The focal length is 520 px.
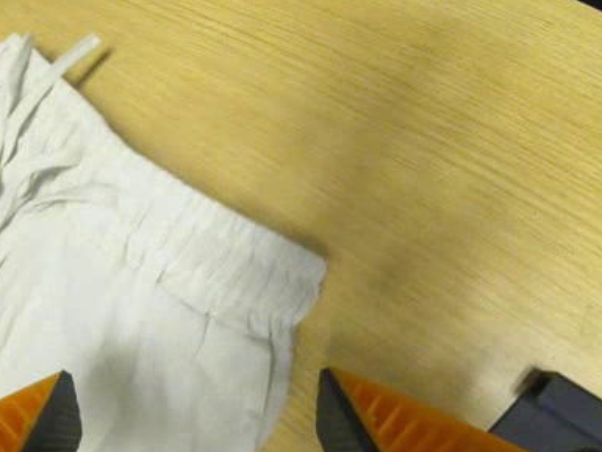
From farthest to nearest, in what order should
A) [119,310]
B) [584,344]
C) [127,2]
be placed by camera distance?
[127,2], [119,310], [584,344]

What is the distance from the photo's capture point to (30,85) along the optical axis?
9.92 inches

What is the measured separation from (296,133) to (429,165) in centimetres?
5.8

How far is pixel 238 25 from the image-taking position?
0.239 meters

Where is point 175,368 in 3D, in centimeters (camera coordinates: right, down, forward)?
(-4.7, 6.4, 19.2)

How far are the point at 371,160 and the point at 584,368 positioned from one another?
0.420 ft

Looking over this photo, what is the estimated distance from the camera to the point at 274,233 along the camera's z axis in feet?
0.657

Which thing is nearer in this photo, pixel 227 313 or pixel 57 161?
pixel 227 313

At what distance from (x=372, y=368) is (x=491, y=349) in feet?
0.150

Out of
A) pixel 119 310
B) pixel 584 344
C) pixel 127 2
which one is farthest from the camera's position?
pixel 127 2

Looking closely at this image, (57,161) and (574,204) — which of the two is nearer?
(574,204)

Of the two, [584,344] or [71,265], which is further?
[71,265]

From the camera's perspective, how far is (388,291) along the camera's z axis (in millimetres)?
193

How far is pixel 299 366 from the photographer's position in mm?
191

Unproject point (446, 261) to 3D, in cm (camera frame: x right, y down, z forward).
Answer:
(5.6, 1.5, 19.1)

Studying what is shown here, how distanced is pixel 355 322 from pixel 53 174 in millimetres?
162

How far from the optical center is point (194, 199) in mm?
207

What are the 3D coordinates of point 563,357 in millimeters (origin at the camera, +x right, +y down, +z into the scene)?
(103, 55, 171)

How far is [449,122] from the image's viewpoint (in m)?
0.204

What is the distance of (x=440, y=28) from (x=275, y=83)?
8.3 centimetres

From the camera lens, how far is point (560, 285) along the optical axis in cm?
17.8

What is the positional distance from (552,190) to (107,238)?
0.614 ft

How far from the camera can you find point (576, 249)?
18.0cm
